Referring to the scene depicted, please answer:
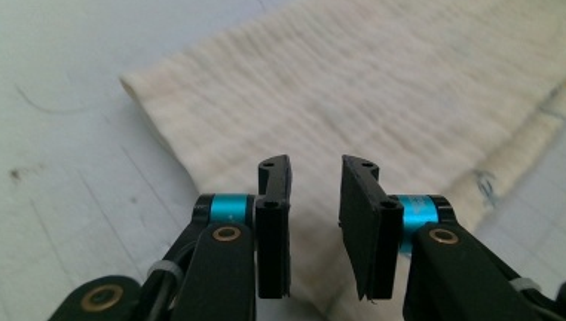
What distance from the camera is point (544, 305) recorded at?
56 mm

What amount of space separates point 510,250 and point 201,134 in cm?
13.7

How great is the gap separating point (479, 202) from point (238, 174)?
10.3 cm

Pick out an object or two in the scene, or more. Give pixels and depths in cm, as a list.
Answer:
- cloth (385, 85): 17.5 cm

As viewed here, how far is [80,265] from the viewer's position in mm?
112

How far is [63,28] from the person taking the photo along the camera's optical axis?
0.183 m

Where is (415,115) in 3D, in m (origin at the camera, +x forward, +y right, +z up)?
(0.164, 0.067, 0.023)

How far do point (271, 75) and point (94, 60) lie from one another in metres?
0.094

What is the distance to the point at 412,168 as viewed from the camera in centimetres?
14.5

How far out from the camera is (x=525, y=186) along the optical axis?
144 millimetres

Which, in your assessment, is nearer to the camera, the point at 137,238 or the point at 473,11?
the point at 137,238

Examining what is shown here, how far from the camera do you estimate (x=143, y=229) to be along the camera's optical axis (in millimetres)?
121

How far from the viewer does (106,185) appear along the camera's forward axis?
13.0cm

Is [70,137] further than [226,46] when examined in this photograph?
No

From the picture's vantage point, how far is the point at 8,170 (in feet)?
0.430

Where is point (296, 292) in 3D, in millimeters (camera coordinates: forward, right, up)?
(100, 4, -41)

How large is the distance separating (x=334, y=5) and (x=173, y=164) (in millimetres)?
155

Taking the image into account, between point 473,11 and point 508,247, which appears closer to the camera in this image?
point 508,247
